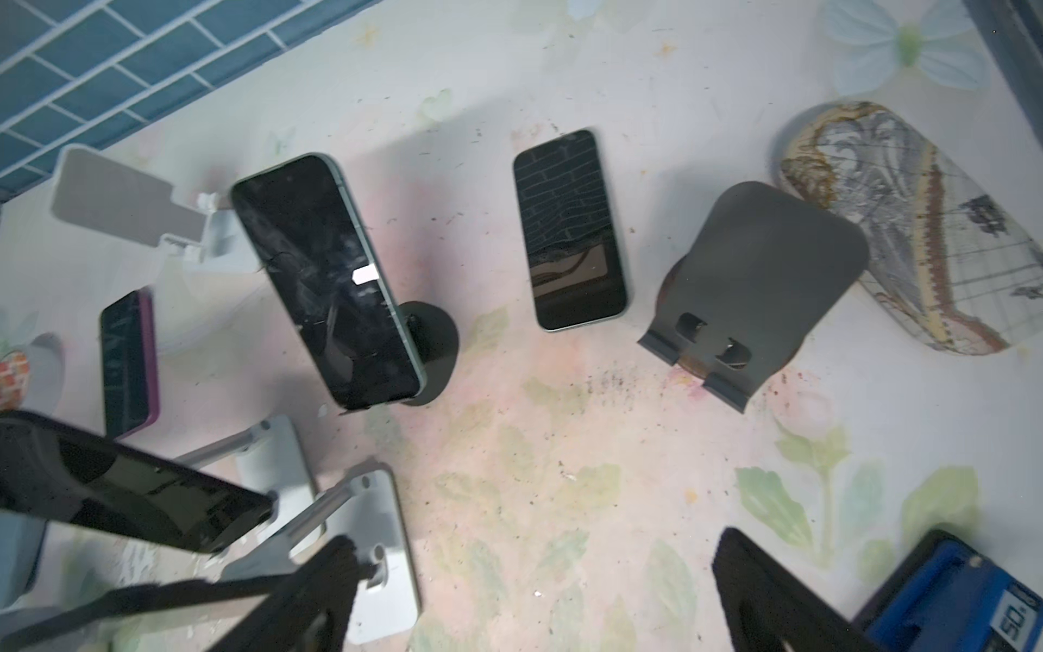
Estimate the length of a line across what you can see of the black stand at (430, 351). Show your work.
Real size ≈ 7.9 cm
Edges: (427, 303), (433, 399)
Apparent size = sqrt((433 - 427)^2 + (399 - 303)^2) = 96 px
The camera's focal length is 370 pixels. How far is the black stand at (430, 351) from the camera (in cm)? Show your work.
Distance = focal length * real size / apparent size = 370 * 7.9 / 96 = 30.4 cm
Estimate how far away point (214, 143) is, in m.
0.440
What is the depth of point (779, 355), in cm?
19.4
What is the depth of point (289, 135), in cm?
40.8
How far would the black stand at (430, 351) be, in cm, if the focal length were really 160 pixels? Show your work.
Distance = focal length * real size / apparent size = 160 * 7.9 / 96 = 13.2 cm
